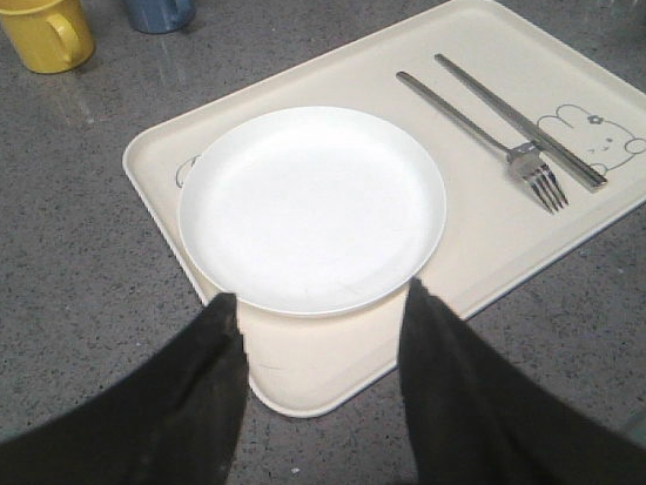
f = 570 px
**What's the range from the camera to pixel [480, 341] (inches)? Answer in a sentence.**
The camera sees pixel [480, 341] at a depth of 3.9 in.

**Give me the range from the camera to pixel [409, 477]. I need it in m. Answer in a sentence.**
In camera coordinates, pixel [409, 477] has a depth of 0.307 m.

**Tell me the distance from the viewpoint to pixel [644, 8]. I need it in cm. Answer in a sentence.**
Pixel [644, 8] has a depth from the camera of 53.9 cm.

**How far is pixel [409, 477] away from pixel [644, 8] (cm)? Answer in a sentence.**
The straight-line distance between pixel [409, 477] and pixel [644, 8] is 49.0 cm.

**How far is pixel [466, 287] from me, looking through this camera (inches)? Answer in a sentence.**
The camera sees pixel [466, 287] at a depth of 14.5 in.

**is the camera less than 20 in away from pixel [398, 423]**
yep

